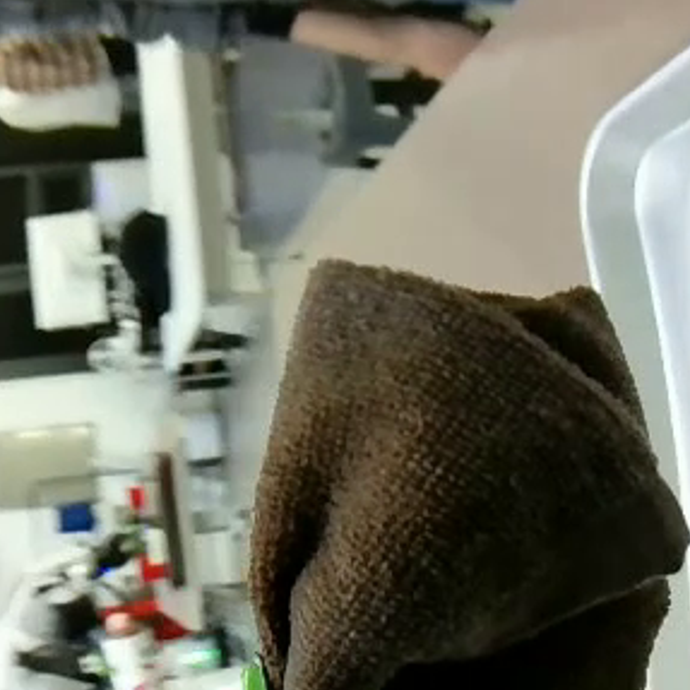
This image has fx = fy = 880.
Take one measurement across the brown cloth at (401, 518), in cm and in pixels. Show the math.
Actual size ≈ 6.5 cm
Edges: (258, 488), (667, 574)
Size in pixels = √((667 - 258)² + (574 - 488)²) = 418 px
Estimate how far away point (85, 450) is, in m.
5.98
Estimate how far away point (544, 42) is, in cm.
47.2
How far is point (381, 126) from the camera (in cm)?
211.4
